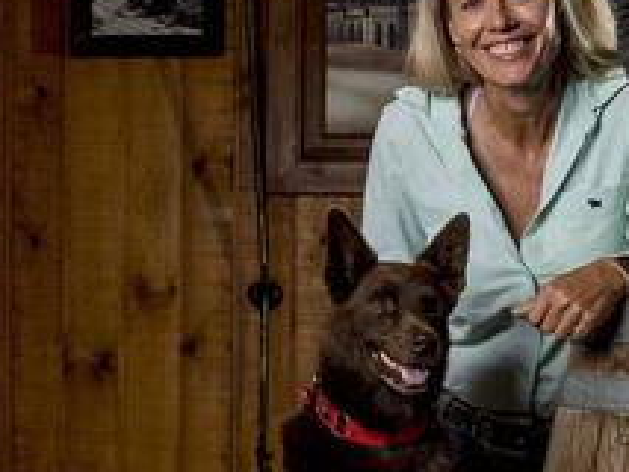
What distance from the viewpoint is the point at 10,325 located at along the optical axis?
5.85m

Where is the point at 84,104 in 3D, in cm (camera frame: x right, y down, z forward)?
(-64, -36, 581)

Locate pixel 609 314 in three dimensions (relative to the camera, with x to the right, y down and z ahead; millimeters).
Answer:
(318, 84, 2202)

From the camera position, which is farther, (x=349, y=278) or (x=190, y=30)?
(x=190, y=30)

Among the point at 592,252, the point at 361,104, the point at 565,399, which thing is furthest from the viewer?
the point at 361,104

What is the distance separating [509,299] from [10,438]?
10.9 feet

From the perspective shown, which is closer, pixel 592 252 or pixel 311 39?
pixel 592 252

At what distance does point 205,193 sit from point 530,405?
10.1ft

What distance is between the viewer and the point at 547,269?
108 inches

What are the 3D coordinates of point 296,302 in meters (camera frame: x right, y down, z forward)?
(-0.05, 0.18, 5.72)

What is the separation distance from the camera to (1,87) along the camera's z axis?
230 inches

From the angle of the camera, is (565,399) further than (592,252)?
No

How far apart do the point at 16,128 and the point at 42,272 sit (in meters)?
0.41

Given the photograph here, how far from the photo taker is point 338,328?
95.7 inches

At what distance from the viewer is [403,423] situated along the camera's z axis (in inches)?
94.8

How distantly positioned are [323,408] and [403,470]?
4.9 inches

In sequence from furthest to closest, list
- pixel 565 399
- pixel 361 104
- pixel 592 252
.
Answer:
pixel 361 104
pixel 592 252
pixel 565 399

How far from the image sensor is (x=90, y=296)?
5.81m

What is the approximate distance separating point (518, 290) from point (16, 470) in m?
3.34

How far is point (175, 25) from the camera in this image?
227 inches

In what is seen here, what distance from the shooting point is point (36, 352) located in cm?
582

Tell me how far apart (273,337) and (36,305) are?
671 millimetres

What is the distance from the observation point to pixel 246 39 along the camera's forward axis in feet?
18.8
